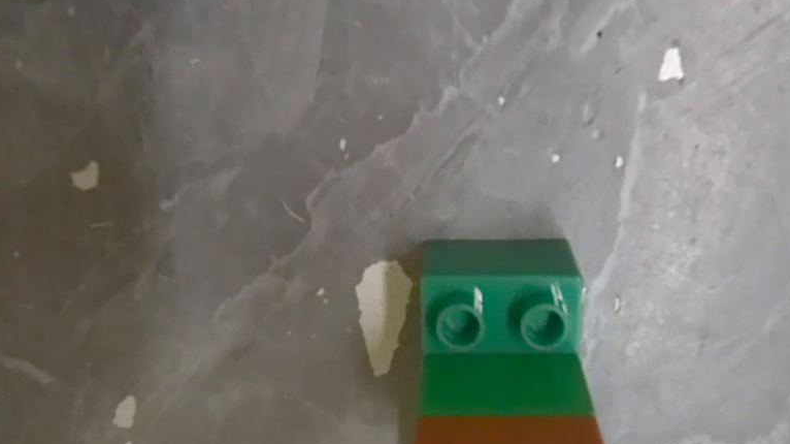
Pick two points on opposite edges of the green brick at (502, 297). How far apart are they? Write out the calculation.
Physical size ~ 3.0 cm
Opposite edges: (422, 297), (582, 297)
Apparent size = 582 - 422 = 160 px
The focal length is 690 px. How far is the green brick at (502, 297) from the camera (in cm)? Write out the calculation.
Distance from the camera = focal length * physical size / apparent size = 690 * 3.0 / 160 = 12.9 cm
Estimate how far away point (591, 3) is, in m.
0.132
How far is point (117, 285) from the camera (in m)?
0.153
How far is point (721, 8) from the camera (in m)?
0.133
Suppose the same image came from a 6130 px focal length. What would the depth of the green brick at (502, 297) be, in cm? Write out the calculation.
Distance from the camera = focal length * physical size / apparent size = 6130 * 3.0 / 160 = 114.9 cm
